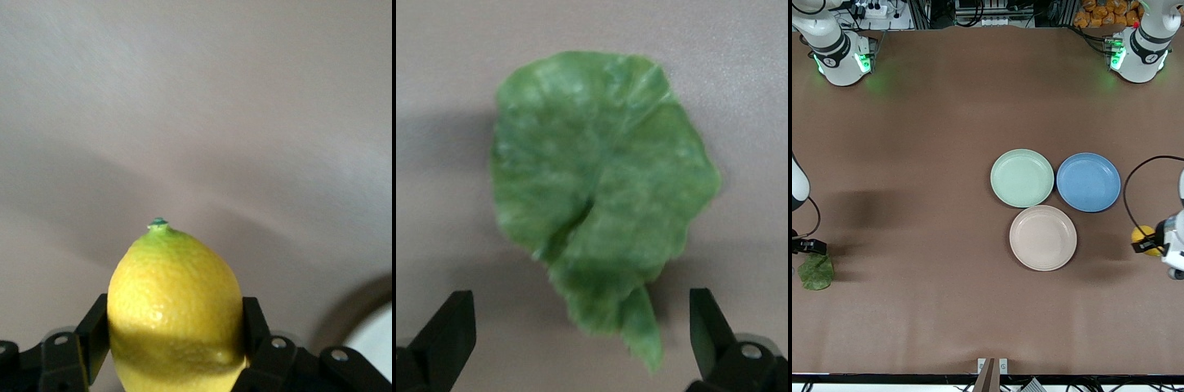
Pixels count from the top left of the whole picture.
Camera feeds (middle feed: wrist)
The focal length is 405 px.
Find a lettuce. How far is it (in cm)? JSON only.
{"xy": [597, 202], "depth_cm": 18.6}
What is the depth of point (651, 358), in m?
0.186
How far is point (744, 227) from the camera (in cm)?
18.9
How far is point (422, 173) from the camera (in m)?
0.198
